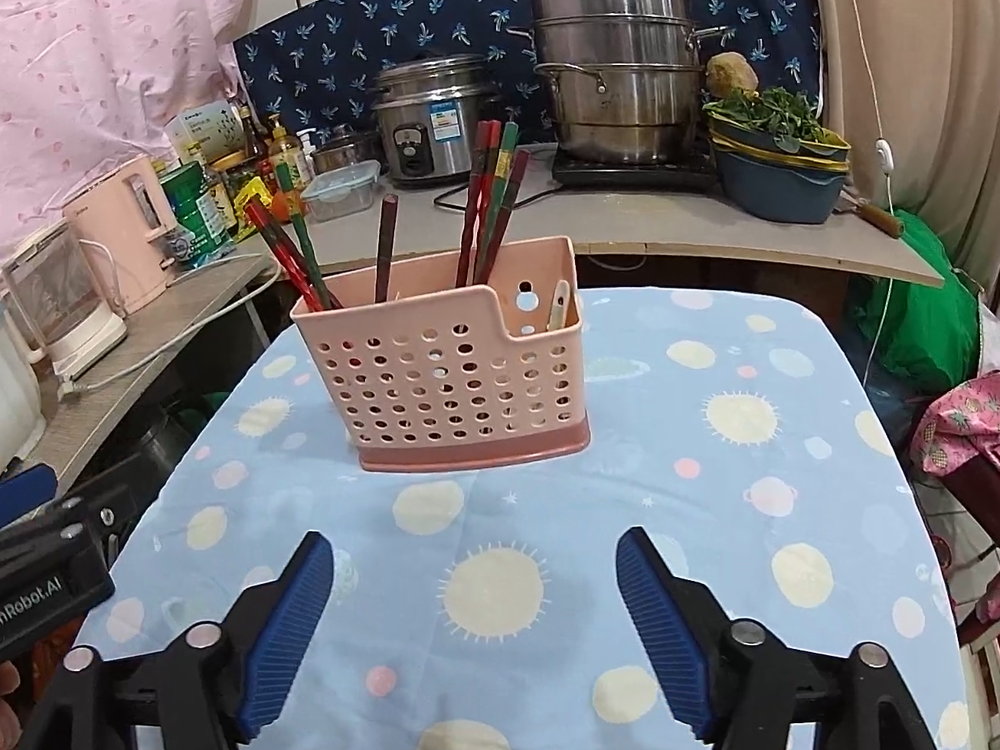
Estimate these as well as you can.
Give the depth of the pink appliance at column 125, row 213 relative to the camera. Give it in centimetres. 57.0 cm.
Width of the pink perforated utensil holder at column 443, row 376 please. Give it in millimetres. 178 mm.
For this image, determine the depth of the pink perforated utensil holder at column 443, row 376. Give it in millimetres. 310 mm.
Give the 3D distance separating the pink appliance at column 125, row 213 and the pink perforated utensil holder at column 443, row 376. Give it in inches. 27.1 in.
